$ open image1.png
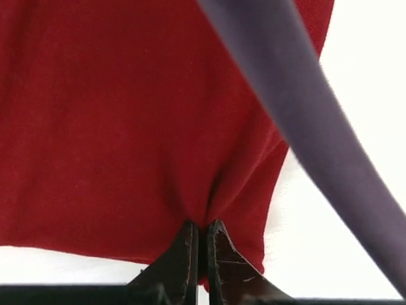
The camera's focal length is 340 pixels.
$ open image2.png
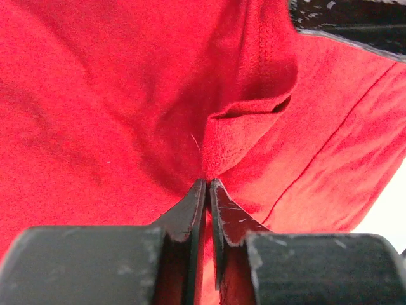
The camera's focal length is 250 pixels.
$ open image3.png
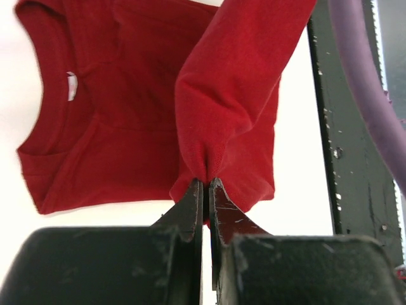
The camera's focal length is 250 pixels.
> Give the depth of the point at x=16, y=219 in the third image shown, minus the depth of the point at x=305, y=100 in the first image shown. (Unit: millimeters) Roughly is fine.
113
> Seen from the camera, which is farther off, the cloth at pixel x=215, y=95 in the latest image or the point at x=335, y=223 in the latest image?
point at x=335, y=223 in the latest image
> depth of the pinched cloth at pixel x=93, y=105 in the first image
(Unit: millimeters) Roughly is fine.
143
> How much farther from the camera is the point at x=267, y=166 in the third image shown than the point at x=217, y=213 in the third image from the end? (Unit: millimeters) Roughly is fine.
182
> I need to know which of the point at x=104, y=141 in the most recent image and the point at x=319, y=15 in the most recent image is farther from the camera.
point at x=319, y=15 in the most recent image
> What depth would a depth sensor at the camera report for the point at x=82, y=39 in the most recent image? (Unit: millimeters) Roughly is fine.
260
